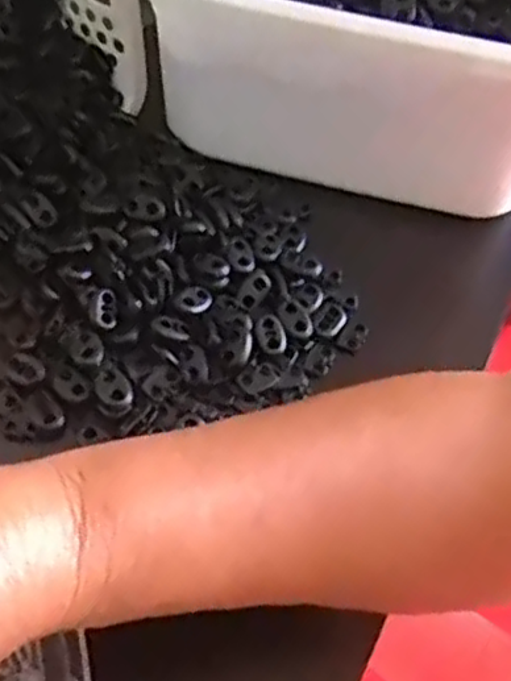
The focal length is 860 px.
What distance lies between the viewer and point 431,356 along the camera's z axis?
1.703 feet

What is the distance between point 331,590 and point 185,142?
265 mm

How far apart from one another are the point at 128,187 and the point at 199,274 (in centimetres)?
6.4

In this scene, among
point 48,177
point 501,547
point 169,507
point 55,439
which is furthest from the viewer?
point 48,177

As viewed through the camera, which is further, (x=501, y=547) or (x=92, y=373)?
(x=92, y=373)

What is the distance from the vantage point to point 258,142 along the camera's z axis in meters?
0.459

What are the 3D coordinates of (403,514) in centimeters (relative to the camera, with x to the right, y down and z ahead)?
(5.2, 6.1, 30.9)

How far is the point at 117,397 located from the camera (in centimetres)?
38.2

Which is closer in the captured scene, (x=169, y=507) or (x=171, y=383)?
(x=169, y=507)

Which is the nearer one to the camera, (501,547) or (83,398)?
(501,547)

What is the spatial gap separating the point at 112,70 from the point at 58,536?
31.5 centimetres

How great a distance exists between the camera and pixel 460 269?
49.1 centimetres

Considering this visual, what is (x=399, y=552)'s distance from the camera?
314 millimetres

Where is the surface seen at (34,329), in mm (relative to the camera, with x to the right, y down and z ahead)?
(-103, -5, 404)

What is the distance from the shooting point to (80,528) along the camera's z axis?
26.5cm

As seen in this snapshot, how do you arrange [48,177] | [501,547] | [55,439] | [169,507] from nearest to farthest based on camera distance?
[169,507]
[501,547]
[55,439]
[48,177]

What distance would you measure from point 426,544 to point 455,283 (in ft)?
0.712

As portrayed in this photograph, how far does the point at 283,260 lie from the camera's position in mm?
431

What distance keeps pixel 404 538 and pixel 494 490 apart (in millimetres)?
36

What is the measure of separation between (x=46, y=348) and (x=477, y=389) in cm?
19.4

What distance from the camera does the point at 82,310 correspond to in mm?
404

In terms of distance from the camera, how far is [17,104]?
45.2cm

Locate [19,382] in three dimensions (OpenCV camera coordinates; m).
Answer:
(-0.105, 0.019, 0.388)
